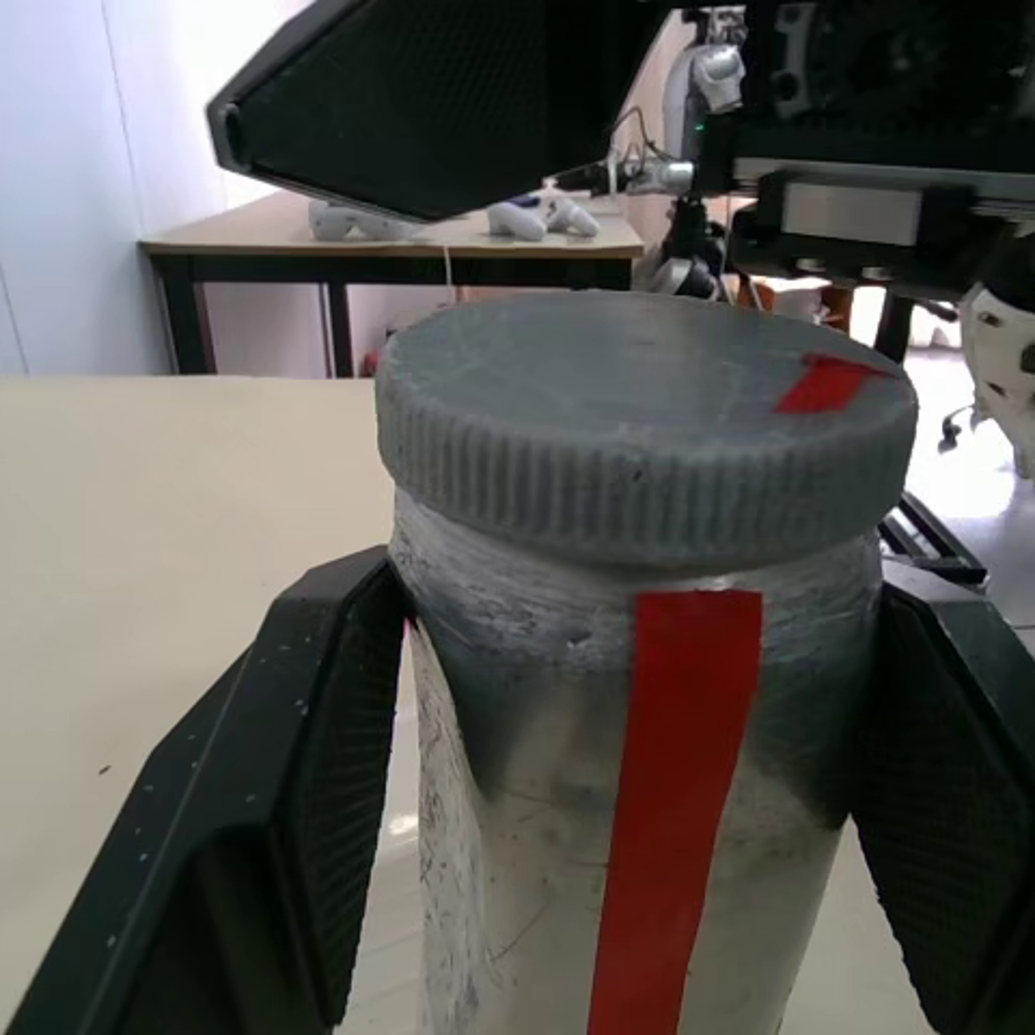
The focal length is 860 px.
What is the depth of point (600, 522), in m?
0.062
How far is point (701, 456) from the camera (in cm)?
6.0
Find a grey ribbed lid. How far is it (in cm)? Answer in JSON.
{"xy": [604, 425], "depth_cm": 6.4}
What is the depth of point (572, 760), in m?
0.071
